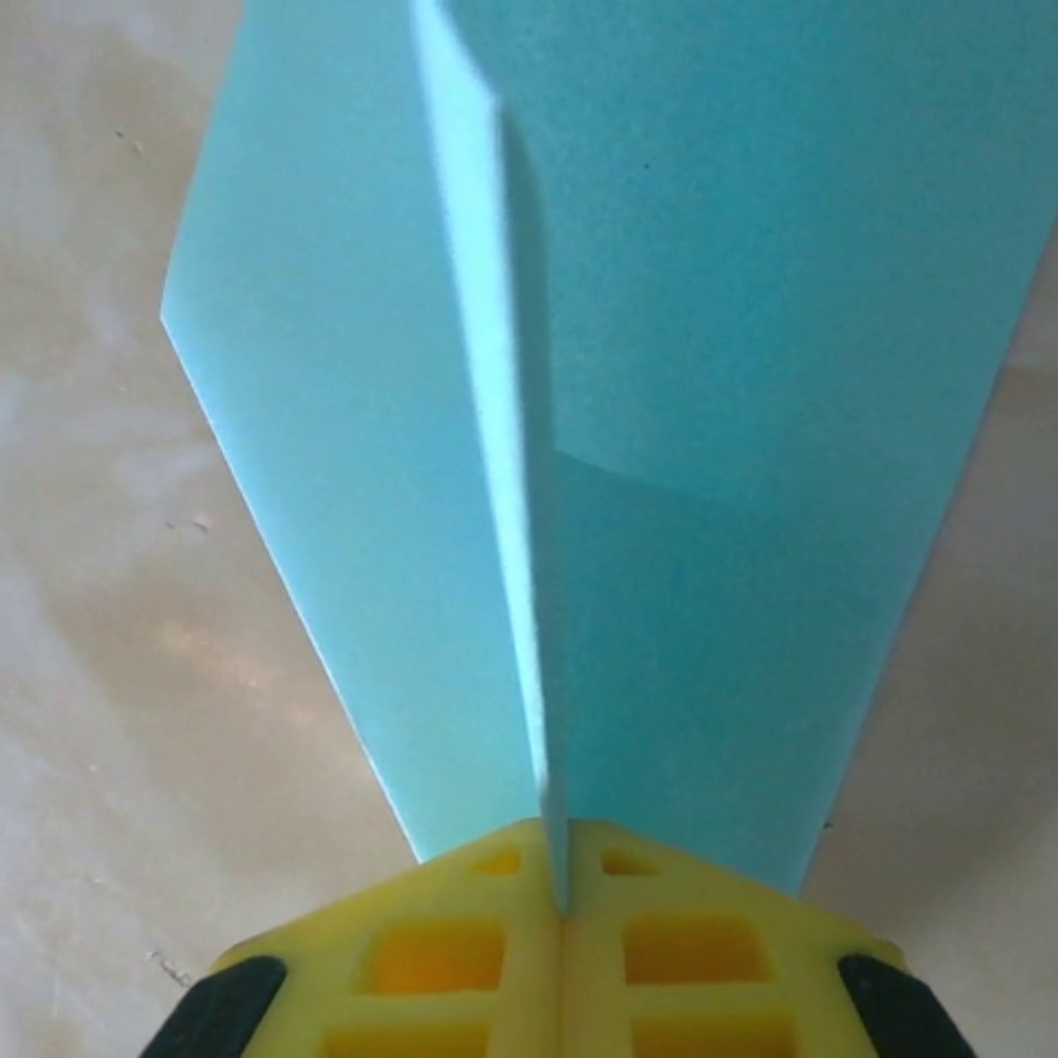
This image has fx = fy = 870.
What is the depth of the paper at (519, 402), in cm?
10.4
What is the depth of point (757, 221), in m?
0.093
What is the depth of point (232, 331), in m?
0.109
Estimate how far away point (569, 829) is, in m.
0.087
